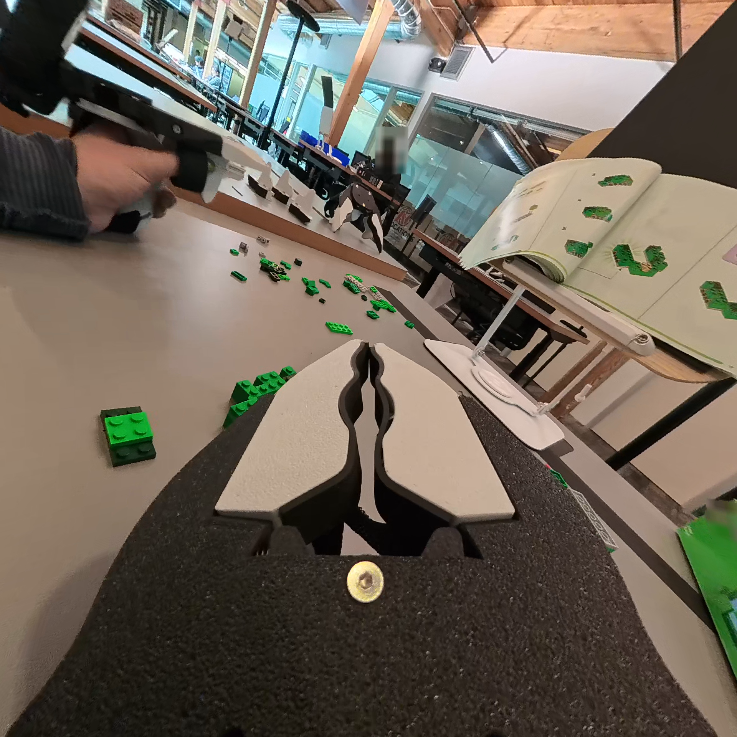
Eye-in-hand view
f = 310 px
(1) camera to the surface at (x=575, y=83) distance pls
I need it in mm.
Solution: Maybe 3458 millimetres.
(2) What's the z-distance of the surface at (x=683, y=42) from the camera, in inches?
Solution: I'd say 109.4 inches.
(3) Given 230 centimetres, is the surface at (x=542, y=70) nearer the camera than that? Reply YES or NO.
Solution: NO
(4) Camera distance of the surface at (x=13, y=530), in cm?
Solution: It's about 10.7 centimetres away.
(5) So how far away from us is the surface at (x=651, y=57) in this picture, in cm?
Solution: The surface at (x=651, y=57) sits about 296.0 centimetres away.
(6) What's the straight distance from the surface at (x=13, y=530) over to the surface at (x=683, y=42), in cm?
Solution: They're about 497.8 centimetres apart.
